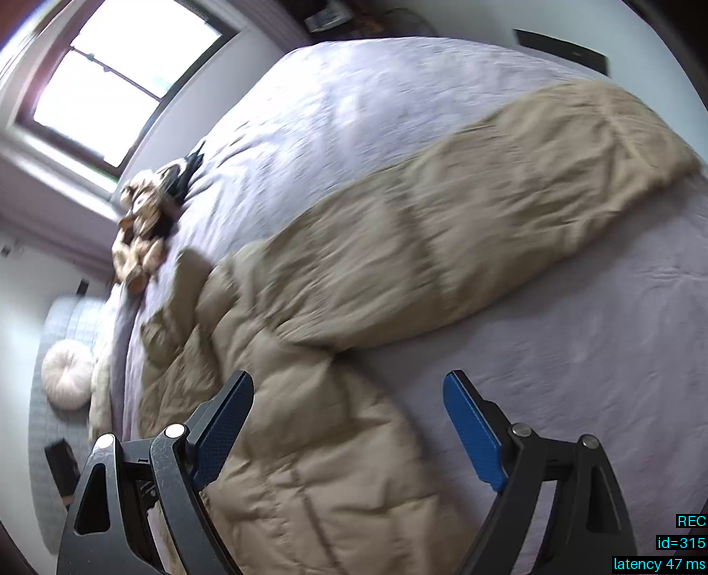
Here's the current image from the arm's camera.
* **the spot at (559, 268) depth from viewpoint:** 6.1 inches
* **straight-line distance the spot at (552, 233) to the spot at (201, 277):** 16.7 inches
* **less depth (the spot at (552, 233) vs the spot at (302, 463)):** The spot at (552, 233)
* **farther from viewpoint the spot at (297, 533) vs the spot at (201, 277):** The spot at (201, 277)
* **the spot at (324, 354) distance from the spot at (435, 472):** 5.0 inches
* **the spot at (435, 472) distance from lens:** 5.6 inches
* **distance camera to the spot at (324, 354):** 8.6 inches
